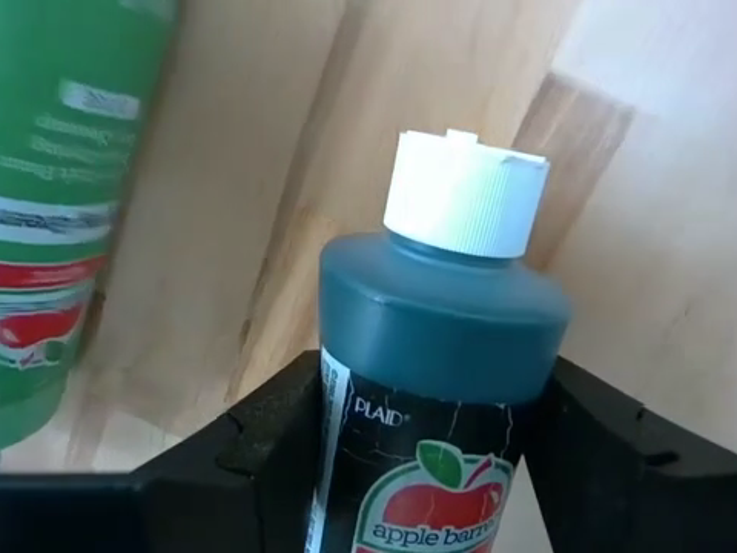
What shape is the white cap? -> The white cap is roughly cylindrical, with ridged sides and a small tab at the top edge.
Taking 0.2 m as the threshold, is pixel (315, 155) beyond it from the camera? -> nope
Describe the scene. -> A dark teal paint bottle with a white cap and a black Plaid Apple Barrel label sits between the black fingers of a gripper. A green container with red and white on its label lies to the left. Both are seen against a light wooden surface.
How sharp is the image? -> Somewhat soft and slightly blurry
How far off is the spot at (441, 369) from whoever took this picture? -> 0.077 m
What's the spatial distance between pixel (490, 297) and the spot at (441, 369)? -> 0.014 m
